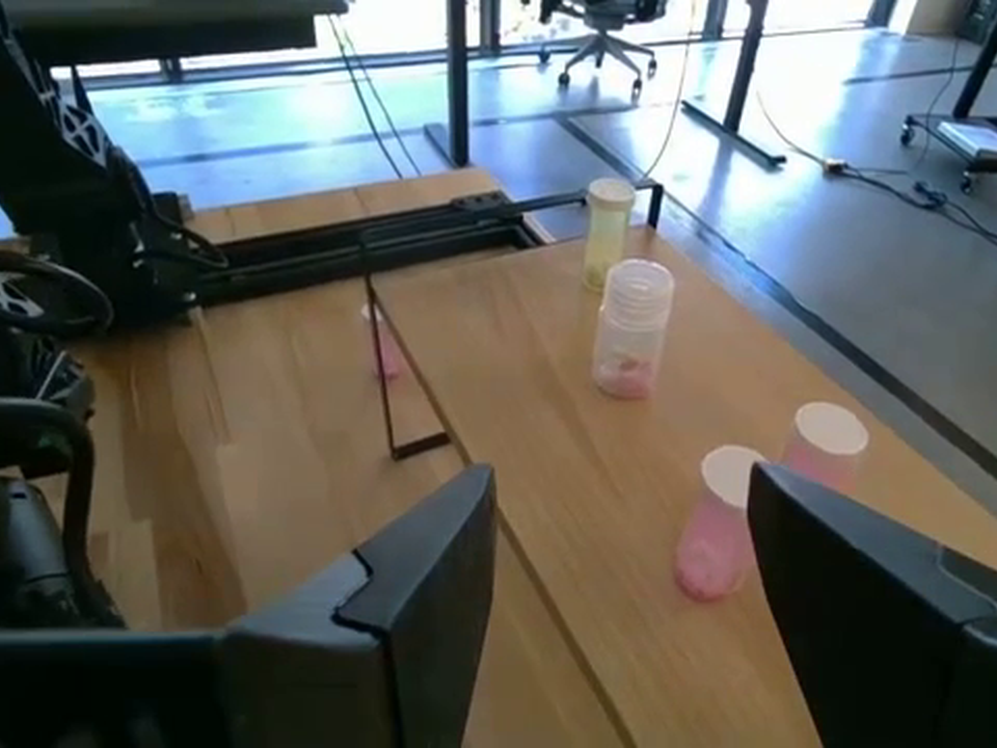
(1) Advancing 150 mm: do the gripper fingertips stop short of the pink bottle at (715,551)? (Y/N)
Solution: N
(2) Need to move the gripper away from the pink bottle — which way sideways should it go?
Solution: left
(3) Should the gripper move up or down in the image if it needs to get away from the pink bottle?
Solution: up
